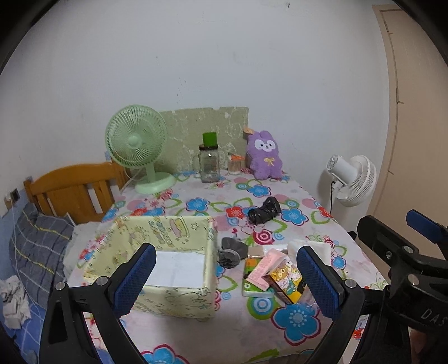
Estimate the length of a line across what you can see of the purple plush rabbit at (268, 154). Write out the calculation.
Physical size ≈ 11.2 cm
Edge pixels: (251, 158), (278, 152)
Apparent size = √((278 − 251)² + (158 − 152)²) = 28 px
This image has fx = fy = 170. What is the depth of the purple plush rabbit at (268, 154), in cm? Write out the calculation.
Distance = focal length × physical size ÷ apparent size = 170 × 11.2 ÷ 28 = 68.0 cm
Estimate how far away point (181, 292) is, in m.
0.170
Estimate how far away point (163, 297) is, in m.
0.174
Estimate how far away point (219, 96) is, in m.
0.624
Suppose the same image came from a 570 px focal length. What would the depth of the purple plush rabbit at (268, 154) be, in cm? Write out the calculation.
Distance = focal length × physical size ÷ apparent size = 570 × 11.2 ÷ 28 = 228.0 cm
